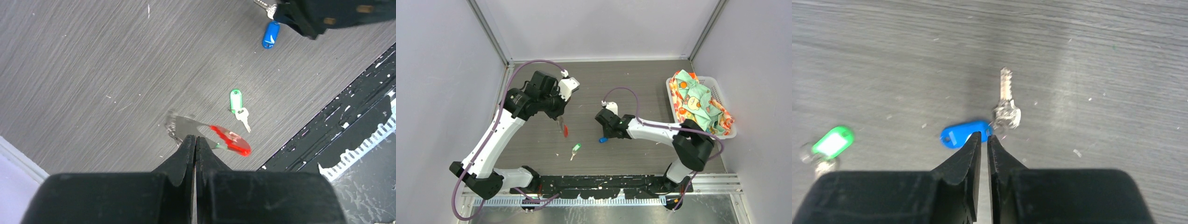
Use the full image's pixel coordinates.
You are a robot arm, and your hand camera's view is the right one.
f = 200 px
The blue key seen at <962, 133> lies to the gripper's left.
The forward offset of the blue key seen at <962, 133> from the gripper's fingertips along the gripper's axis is 2.2 cm.
